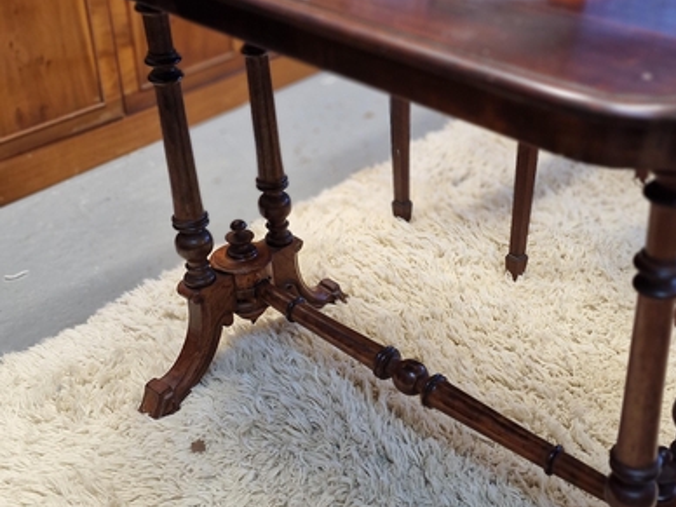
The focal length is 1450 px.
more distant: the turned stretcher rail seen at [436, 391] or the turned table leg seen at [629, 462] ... turned stretcher rail
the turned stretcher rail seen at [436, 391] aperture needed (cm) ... 4.3
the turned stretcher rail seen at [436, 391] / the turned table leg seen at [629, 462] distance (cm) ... 35.2
